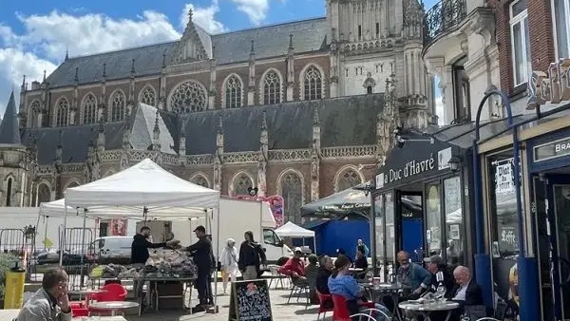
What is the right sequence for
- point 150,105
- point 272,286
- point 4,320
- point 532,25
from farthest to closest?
point 150,105
point 272,286
point 532,25
point 4,320

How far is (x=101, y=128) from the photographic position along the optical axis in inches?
1682

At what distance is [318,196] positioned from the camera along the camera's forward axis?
36.5 m

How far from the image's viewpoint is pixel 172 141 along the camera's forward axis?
4229 cm

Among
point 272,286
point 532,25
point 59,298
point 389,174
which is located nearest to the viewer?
point 59,298

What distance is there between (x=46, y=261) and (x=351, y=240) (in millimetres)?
14459

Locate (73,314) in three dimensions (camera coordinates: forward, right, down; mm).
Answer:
(6781, -2645, 1931)

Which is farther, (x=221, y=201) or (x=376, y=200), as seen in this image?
(x=221, y=201)

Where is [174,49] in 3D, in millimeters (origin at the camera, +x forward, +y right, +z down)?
(54431, -11023, -11018)

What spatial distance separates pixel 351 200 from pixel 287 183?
75.7 ft

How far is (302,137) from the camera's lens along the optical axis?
39479 millimetres

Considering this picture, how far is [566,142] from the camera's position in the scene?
20.1 ft

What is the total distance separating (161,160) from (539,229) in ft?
111

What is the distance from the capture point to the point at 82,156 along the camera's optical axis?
4498 cm

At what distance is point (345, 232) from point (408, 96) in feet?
56.7

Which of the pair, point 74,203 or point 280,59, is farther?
point 280,59

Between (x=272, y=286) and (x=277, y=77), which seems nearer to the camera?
(x=272, y=286)

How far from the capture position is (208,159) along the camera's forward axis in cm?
4008

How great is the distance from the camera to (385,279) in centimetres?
1128

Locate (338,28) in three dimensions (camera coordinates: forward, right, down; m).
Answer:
(46.36, 4.53, -11.20)

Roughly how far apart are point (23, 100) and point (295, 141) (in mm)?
35304

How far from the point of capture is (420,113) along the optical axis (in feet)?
136

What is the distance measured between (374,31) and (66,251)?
104 ft
